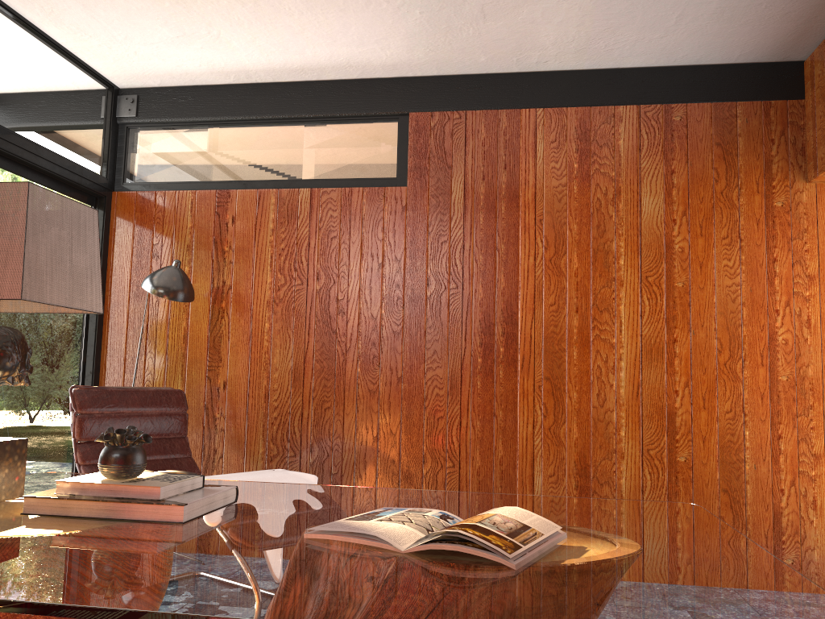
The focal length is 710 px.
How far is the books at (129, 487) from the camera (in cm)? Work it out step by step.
Edge pixels: (56, 484), (203, 484)
Physical size ≈ 33.0 cm
Apparent size = 203 - 56 = 147 px
Distance = focal length * physical size / apparent size = 710 * 33.0 / 147 = 159.4 cm
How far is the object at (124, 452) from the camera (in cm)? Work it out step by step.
Edge pixels: (95, 441), (152, 441)
Physical size ≈ 12.7 cm
Apparent size = 152 - 95 = 57 px
Distance = focal length * physical size / apparent size = 710 * 12.7 / 57 = 158.2 cm
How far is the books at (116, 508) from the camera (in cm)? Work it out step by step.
Edge pixels: (23, 508), (234, 502)
Physical size ≈ 48.0 cm
Apparent size = sqrt((234 - 23)^2 + (508 - 502)^2) = 211 px
Distance = focal length * physical size / apparent size = 710 * 48.0 / 211 = 161.5 cm
